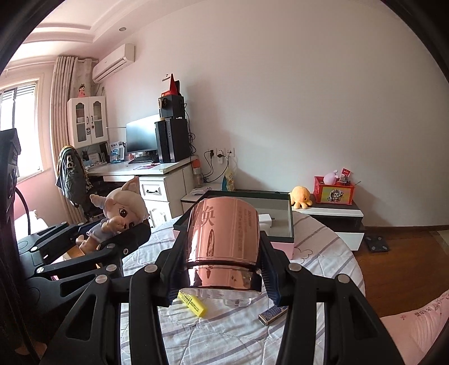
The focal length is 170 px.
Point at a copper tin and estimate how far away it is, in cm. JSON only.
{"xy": [222, 250], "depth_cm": 7.6}
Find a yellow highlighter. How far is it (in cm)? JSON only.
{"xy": [192, 302], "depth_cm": 23.7}
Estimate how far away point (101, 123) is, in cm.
188.7
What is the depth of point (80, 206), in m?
1.383
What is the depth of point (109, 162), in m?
2.013
